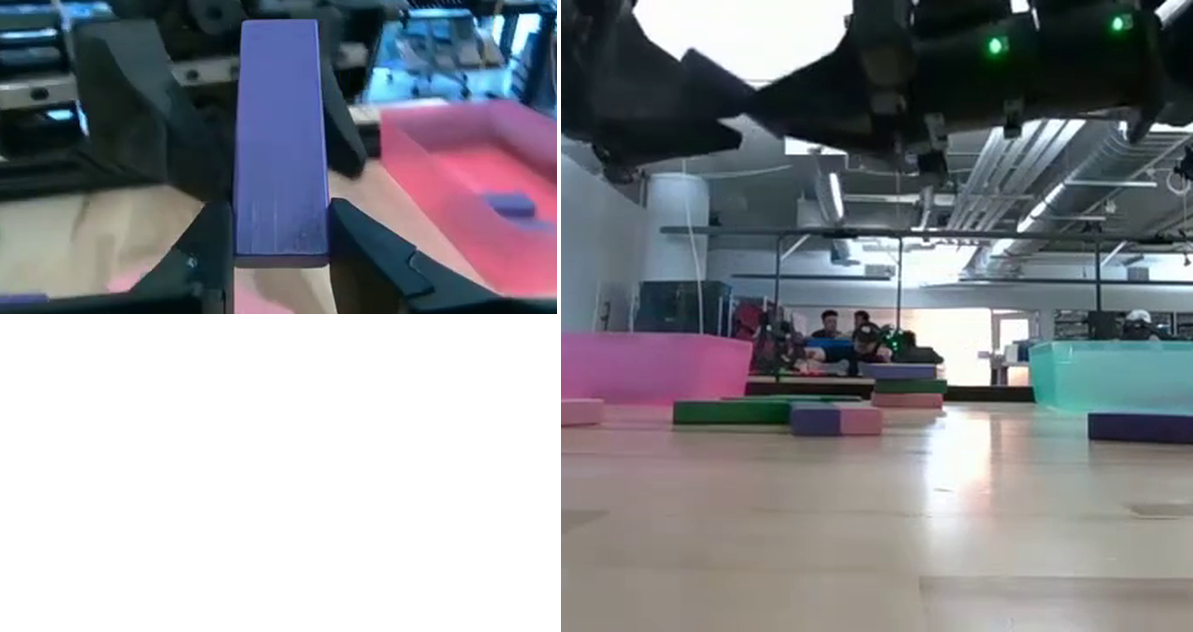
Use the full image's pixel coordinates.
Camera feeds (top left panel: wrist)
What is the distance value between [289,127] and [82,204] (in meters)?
0.396

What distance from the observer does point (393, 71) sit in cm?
344.5

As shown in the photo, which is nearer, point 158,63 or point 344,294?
point 344,294

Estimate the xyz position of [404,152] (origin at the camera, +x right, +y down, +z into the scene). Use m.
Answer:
(0.136, -0.005, 0.453)

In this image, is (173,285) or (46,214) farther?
(46,214)

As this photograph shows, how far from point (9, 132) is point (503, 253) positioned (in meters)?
0.334

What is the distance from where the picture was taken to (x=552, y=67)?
289.1 centimetres

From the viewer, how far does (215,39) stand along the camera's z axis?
179 mm

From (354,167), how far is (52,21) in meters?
0.120

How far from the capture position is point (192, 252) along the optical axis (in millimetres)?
75

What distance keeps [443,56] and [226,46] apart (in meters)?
3.473

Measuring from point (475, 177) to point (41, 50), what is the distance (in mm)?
480

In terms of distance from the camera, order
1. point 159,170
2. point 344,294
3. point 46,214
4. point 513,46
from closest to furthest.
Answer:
1. point 344,294
2. point 159,170
3. point 46,214
4. point 513,46

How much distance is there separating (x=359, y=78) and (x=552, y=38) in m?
3.278

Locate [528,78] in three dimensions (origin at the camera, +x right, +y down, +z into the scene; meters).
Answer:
(1.781, -0.555, 2.987)

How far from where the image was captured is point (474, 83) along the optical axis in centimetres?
341.1

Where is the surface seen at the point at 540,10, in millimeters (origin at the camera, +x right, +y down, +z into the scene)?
(1494, -836, 2385)

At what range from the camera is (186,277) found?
0.065 meters

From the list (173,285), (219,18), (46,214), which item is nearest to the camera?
(173,285)

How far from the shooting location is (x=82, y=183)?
17.83 inches

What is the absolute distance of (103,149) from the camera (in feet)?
0.520

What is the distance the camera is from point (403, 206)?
17.42 inches

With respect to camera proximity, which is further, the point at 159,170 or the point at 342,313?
the point at 159,170
